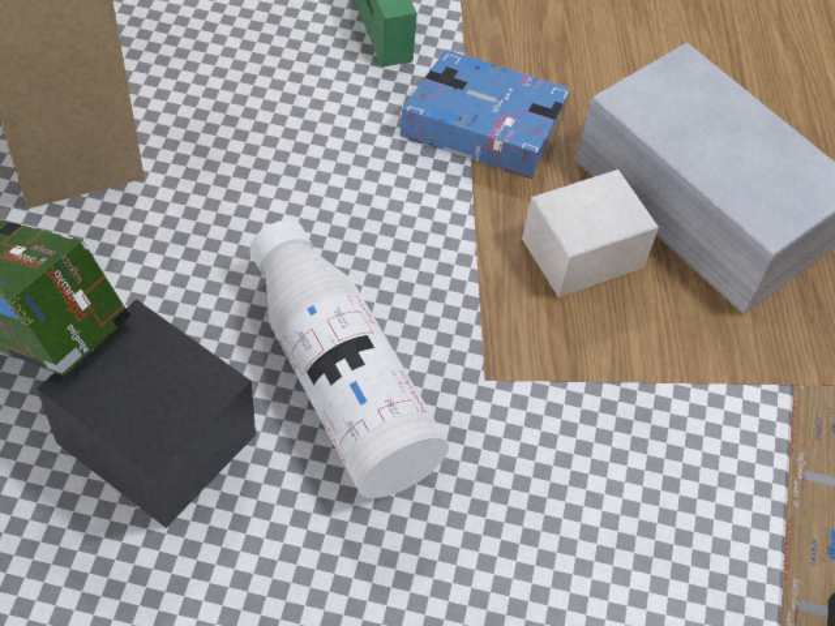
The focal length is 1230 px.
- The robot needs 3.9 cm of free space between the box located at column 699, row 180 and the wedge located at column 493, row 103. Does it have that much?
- no
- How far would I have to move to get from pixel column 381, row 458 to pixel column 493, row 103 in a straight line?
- approximately 25.9 cm
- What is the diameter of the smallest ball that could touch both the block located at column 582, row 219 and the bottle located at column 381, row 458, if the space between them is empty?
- approximately 10.3 cm
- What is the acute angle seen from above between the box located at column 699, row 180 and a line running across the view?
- approximately 51°
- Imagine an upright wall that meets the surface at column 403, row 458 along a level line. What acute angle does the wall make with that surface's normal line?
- approximately 90°
